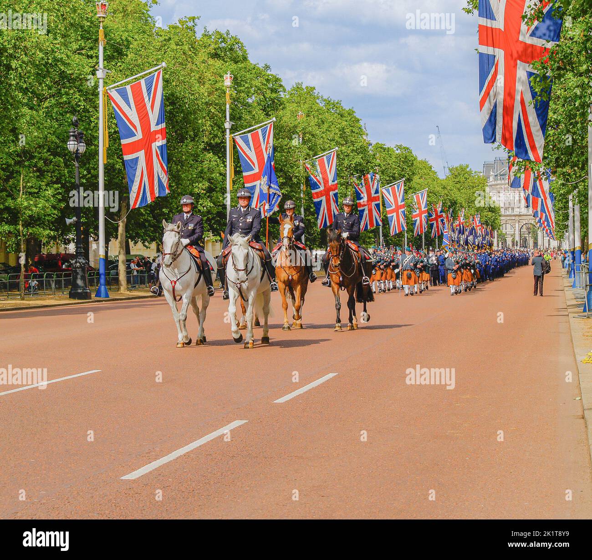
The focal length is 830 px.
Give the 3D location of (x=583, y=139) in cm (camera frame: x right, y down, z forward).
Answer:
(814, -397, 2359)

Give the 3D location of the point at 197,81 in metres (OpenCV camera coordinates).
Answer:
(-6.31, -12.76, 53.66)

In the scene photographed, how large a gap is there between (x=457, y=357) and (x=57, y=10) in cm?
3406

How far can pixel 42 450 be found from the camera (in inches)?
300

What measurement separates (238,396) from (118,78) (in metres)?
35.3

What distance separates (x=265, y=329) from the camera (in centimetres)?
1633

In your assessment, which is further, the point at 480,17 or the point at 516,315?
the point at 516,315

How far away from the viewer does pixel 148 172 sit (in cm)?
3159

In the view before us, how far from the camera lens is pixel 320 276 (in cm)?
7538

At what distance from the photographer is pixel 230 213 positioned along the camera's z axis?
53.8 feet

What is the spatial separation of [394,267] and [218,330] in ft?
57.6

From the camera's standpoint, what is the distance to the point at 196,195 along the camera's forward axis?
4978cm

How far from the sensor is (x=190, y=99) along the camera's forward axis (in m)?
45.7

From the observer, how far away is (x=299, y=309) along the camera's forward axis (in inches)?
775

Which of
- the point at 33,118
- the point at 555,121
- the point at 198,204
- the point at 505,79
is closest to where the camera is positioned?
the point at 505,79

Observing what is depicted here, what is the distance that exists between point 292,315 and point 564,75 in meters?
10.2

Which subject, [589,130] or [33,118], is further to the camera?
[33,118]

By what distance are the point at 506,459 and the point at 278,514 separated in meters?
2.53

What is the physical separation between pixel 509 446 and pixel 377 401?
2539mm

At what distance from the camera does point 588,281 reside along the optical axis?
2220cm

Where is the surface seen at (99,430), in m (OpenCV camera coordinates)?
(-2.01, 1.53, 8.49)

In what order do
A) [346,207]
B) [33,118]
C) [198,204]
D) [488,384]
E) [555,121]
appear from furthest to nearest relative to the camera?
[198,204] > [33,118] > [555,121] > [346,207] > [488,384]

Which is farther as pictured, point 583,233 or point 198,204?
point 583,233
